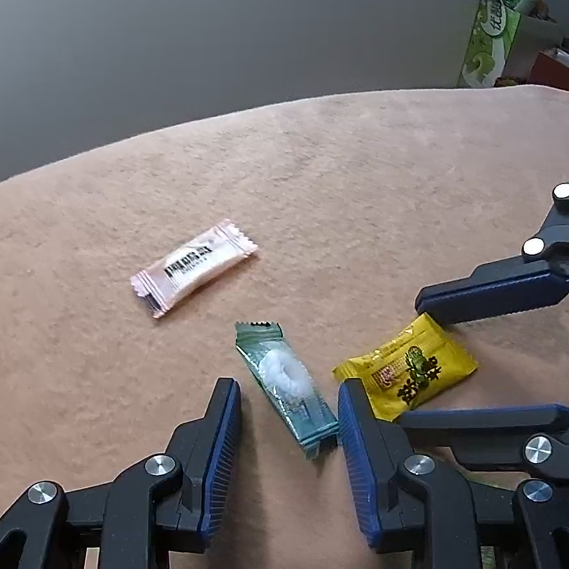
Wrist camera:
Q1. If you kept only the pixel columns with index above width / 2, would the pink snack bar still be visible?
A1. no

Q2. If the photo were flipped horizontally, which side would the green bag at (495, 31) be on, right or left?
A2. left

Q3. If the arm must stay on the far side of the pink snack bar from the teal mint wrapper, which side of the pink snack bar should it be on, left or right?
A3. left

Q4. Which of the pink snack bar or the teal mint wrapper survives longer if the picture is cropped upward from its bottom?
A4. the pink snack bar

